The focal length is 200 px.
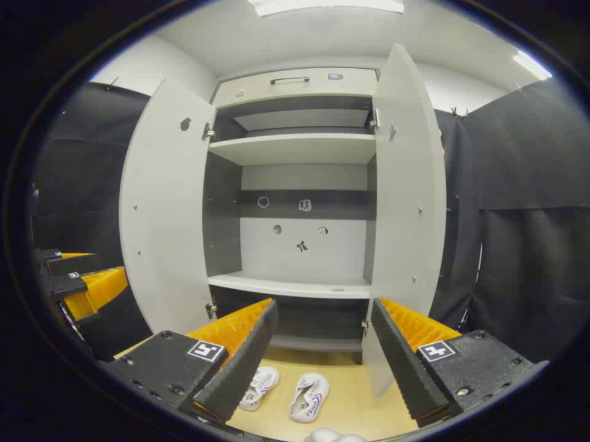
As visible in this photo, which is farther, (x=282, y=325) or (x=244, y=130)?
(x=244, y=130)

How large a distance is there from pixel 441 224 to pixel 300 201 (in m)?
0.58

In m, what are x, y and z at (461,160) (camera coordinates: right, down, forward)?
(0.932, -0.413, 0.765)

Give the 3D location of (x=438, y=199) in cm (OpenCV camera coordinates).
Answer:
(15.1, -2.8, 16.7)

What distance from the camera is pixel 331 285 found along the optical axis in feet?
1.79

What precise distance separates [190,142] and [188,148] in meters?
0.02

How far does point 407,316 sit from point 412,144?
0.793 ft

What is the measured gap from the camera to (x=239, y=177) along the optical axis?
2.454 ft

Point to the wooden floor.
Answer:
[350,405]

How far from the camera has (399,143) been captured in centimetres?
26.0

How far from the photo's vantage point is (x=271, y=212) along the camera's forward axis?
0.75 meters

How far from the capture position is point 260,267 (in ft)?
2.53

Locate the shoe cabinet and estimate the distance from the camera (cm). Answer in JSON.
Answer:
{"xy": [295, 184], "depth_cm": 72.9}

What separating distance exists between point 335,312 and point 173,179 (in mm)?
723

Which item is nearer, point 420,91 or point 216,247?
point 420,91

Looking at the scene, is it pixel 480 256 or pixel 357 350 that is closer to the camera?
pixel 357 350

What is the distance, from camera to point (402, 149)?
0.25 m

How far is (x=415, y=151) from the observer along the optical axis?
20.7 cm

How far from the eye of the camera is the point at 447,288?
808 millimetres
